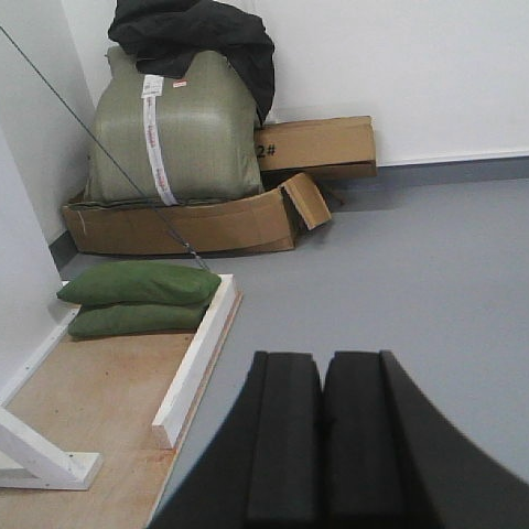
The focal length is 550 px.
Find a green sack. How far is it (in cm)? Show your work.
Position in the image: (122, 281)
Edges: (67, 284), (219, 282)
Size in pixels = √((219 − 67)² + (284 − 282)²) = 152 px
Real size ≈ 45.2 cm
Depth = focal length × real size ÷ size in pixels = 550 × 45.2 ÷ 152 = 163.6 cm
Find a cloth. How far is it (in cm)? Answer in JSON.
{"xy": [164, 32], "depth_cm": 195.4}
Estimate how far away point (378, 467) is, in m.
0.10
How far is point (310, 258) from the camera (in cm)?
199.9
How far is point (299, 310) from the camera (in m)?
1.71
